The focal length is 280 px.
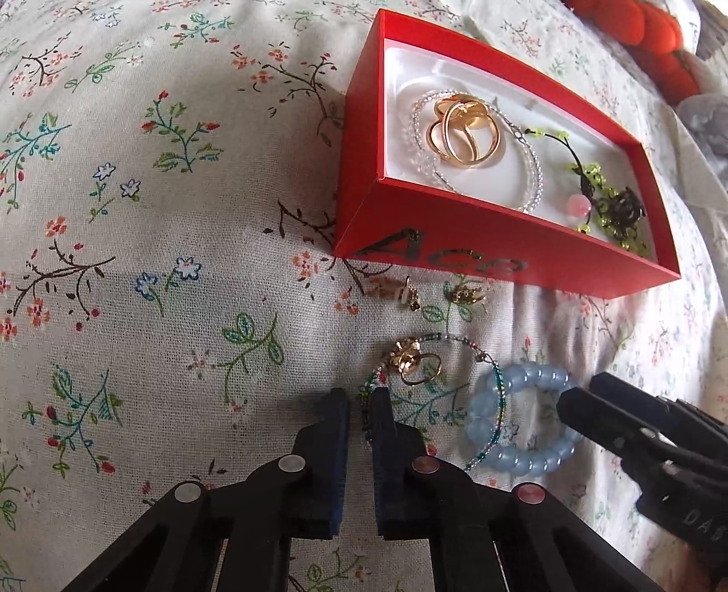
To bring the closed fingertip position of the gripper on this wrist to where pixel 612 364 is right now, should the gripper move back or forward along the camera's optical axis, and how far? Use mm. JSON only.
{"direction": "forward", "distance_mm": 30}

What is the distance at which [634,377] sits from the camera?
0.170 m

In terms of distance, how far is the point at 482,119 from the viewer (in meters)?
0.109

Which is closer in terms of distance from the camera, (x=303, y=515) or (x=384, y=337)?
(x=303, y=515)

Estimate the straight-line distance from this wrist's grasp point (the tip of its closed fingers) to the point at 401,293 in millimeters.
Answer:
43

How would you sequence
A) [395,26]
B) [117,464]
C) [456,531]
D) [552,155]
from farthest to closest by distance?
[552,155] > [395,26] > [117,464] > [456,531]

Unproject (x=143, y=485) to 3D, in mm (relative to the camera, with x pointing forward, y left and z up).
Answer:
(82, 74, -59)

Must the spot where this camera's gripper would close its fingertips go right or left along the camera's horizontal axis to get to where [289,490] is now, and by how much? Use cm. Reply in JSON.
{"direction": "left", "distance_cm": 1.7}

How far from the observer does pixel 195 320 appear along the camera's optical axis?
0.101 metres

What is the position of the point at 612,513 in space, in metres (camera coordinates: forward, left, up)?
(0.134, -0.152, -0.127)

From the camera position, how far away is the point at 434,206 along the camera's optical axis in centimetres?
8.8

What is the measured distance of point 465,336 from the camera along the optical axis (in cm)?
13.9

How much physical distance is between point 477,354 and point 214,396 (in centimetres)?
10.6

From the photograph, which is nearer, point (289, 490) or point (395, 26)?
point (289, 490)

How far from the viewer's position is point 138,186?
101 mm

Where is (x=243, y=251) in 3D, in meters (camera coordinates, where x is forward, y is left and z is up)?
(0.111, 0.042, 0.019)

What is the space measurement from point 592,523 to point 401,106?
0.231 meters

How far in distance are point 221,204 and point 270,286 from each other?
0.119 ft

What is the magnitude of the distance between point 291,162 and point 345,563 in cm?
15.7

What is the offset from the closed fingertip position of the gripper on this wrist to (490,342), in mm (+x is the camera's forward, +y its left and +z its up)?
(12, -56, 19)

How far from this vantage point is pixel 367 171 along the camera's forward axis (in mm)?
88

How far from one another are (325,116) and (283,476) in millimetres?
143

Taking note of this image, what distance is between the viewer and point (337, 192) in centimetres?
12.9

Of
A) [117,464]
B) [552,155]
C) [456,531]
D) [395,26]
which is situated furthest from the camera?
[552,155]

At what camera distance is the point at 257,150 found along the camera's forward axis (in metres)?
0.121

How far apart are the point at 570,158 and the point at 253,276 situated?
0.158 meters

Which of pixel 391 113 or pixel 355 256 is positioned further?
pixel 355 256
